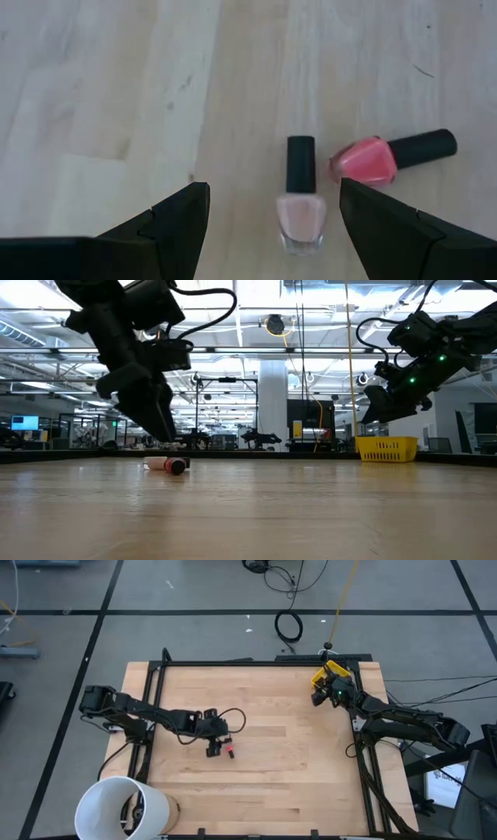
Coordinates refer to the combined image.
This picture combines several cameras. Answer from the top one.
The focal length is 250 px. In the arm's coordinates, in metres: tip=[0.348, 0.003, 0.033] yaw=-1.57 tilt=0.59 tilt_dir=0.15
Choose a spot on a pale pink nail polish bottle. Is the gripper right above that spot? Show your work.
Pale pink nail polish bottle: at (300, 210)
Where the gripper would land: (274, 190)
Gap right in the image ≈ 0.013 m
Gap up in the image ≈ -0.011 m
Image right, in the arm's axes = (cos(yaw), sin(yaw)) = (cos(-1.57), sin(-1.57)) = (0.001, -1.000)
Image up, in the arm's axes = (-sin(yaw), cos(yaw)) = (1.000, 0.001)
Move = gap right × image right + gap up × image up = 0.013 × (0.001, -1.000) + (-0.011) × (1.000, 0.001) = (-0.011, -0.013) m
Goal = tip + move = (0.348, 0.003) + (-0.011, -0.013) = (0.337, -0.010) m
Distance to move = √((-0.011)² + (-0.013)²) = 0.017 m
Lined up (within 0.02 m)? 0.017 < 0.02, so yes
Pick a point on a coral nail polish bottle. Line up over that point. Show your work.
Coral nail polish bottle: at (373, 159)
Where the gripper would land: (274, 190)
Gap right in the image ≈ 0.051 m
Gap up in the image ≈ 0.014 m
Image right, in the arm's axes = (cos(yaw), sin(yaw)) = (cos(-1.57), sin(-1.57)) = (0.001, -1.000)
Image up, in the arm's axes = (-sin(yaw), cos(yaw)) = (1.000, 0.001)
Move = gap right × image right + gap up × image up = 0.051 × (0.001, -1.000) + 0.014 × (1.000, 0.001) = (0.014, -0.051) m
Goal = tip + move = (0.348, 0.003) + (0.014, -0.051) = (0.362, -0.048) m
Distance to move = √(0.014² + (-0.051)²) = 0.053 m
Lined up before moving (within 0.02 m)? 0.053 ≥ 0.02, so no
